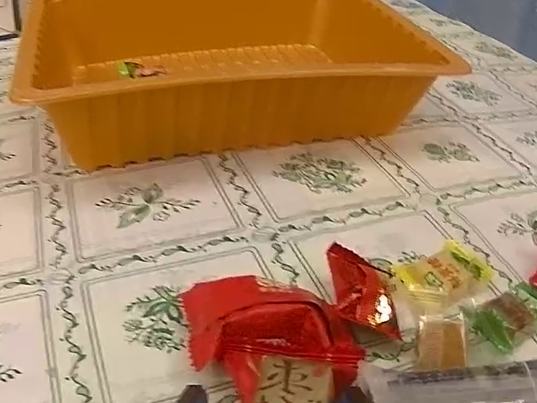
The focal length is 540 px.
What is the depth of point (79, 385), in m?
0.194
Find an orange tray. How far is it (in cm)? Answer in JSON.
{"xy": [232, 115], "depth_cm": 29.9}
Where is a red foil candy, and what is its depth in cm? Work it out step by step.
Location: (360, 293)
Edge pixels: (334, 296), (388, 287)
Size in pixels = sqrt((388 - 334)^2 + (296 - 287)^2) = 55 px
Physical size ≈ 2.3 cm
Depth = focal length * physical size / size in pixels = 540 * 2.3 / 55 = 22.6 cm
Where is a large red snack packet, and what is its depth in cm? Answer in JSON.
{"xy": [282, 388], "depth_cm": 16.6}
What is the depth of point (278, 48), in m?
0.452
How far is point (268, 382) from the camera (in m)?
0.168
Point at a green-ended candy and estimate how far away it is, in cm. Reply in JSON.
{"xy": [508, 317], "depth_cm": 21.7}
